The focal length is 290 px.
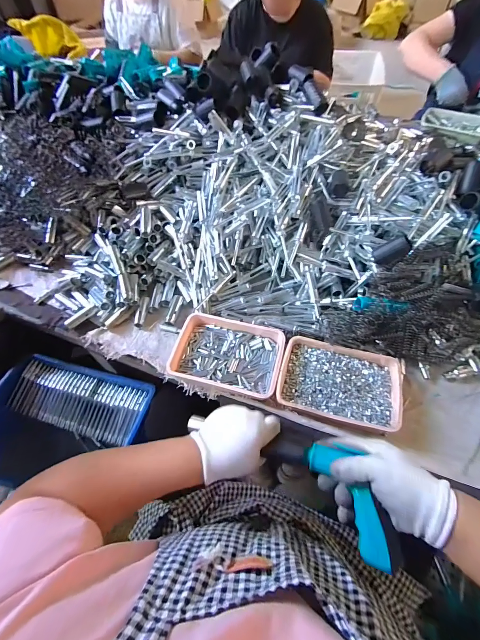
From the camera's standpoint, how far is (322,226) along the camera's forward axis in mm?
617

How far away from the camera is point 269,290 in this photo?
65.3 centimetres

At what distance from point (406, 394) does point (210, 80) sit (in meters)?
0.736

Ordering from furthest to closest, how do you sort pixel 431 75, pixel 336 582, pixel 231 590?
pixel 431 75, pixel 336 582, pixel 231 590

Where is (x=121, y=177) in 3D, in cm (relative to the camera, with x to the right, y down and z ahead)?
(-28.8, -34.4, 71.3)

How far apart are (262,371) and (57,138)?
2.208 feet

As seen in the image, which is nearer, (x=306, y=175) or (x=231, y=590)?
(x=231, y=590)

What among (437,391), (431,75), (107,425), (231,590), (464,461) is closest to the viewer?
(231,590)

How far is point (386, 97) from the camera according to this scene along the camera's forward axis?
78.43 inches

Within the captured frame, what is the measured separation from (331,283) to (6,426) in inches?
35.40

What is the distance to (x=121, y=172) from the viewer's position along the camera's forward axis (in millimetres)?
712

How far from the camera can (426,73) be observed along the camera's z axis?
1.121m

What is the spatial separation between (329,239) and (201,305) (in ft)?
0.994

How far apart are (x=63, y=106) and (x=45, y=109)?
0.045 metres

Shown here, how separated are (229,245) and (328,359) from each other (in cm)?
33.3

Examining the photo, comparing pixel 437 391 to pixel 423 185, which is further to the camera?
pixel 423 185

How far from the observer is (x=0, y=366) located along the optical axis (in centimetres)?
87.7

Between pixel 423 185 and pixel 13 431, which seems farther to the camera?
pixel 13 431

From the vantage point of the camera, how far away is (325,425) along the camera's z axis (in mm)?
494

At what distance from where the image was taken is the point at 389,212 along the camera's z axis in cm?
59.2

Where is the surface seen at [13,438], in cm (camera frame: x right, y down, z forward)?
(-61.4, 32.1, 79.9)

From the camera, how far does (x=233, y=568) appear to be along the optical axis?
0.866 ft

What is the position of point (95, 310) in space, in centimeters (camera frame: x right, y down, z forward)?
(-31.0, -2.1, 63.1)
